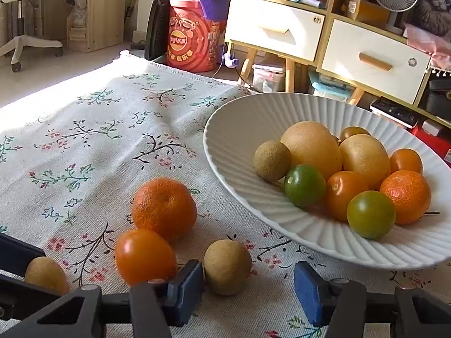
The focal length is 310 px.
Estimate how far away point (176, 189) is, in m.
0.17
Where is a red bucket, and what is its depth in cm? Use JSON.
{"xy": [194, 36], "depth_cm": 118.3}
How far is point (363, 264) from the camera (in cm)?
13.2
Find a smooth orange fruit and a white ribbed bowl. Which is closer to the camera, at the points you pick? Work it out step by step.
Smooth orange fruit: pixel (162, 205), depth: about 15.8 cm
White ribbed bowl: pixel (253, 119), depth: about 24.6 cm
Depths: 15.8 < 24.6
Closer to the camera: smooth orange fruit
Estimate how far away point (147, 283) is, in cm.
9.4
